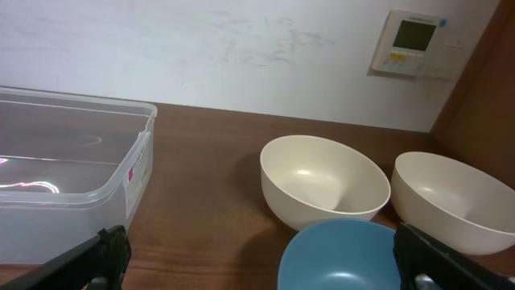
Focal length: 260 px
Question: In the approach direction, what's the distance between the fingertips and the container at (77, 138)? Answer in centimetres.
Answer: Only counting the approach direction, the container at (77, 138) is forward of the fingertip plane by 25.3 cm.

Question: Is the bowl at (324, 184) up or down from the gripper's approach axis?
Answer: For pointing at the bowl at (324, 184), the required vertical shift in the gripper's own frame is down.

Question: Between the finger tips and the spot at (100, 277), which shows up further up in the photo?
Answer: The finger tips are further up in the photo.

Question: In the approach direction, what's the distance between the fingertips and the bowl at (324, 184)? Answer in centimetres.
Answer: Only counting the approach direction, the bowl at (324, 184) is forward of the fingertip plane by 28.3 cm.

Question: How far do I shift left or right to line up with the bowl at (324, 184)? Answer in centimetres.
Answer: For the fingers to line up with the bowl at (324, 184), the hand should shift 10.9 cm to the right.

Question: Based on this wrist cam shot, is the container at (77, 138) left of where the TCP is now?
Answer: Yes

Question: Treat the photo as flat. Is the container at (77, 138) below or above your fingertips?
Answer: In the photo, the container at (77, 138) is above the fingertips.

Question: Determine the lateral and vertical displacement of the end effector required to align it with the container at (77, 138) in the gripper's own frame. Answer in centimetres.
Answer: To center the container at (77, 138) on the tool axis, the gripper moves 24.6 cm to the left and 6.9 cm down.

